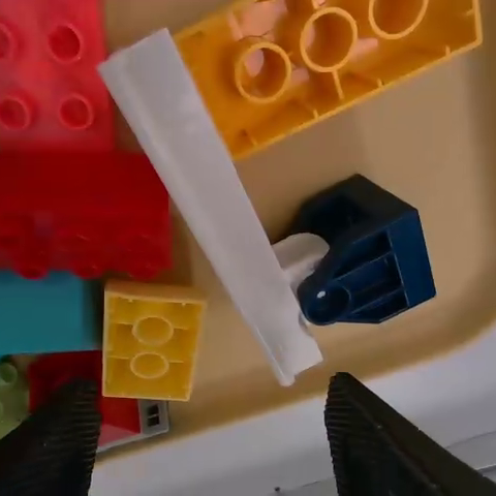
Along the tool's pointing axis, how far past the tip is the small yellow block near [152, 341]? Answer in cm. 3.4 centimeters
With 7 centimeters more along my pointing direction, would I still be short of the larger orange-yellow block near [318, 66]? No
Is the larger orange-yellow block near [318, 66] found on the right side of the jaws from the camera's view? Yes
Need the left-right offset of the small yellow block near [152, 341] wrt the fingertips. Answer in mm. Left: 20 millimeters
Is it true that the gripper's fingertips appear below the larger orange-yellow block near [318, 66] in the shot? Yes
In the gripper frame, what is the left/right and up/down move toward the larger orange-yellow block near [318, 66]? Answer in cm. Right: 2.5 centimeters / up: 7.0 centimeters
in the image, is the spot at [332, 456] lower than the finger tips Yes
